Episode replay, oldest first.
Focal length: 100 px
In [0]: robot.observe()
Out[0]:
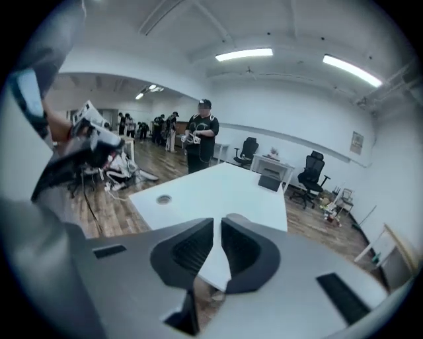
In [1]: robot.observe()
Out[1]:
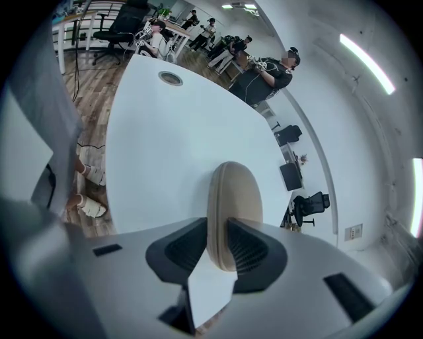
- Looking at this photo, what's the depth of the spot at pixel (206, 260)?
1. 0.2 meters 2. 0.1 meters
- 2. 0.1 meters
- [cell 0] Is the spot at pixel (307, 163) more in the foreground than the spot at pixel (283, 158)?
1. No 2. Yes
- 2. Yes
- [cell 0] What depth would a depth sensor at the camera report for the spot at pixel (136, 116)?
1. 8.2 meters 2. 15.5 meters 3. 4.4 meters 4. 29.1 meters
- 3. 4.4 meters
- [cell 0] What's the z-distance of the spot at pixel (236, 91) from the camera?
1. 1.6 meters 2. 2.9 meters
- 2. 2.9 meters
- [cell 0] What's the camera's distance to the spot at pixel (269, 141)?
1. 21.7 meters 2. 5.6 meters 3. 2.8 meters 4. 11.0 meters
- 3. 2.8 meters
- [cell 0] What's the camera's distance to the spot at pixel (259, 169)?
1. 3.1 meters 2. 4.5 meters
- 1. 3.1 meters
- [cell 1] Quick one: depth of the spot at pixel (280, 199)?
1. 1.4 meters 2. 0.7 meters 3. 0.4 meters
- 3. 0.4 meters
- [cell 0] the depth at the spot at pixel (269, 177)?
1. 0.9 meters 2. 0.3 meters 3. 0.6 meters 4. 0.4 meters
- 3. 0.6 meters
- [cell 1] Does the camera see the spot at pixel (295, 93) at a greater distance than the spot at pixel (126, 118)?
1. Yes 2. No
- 1. Yes
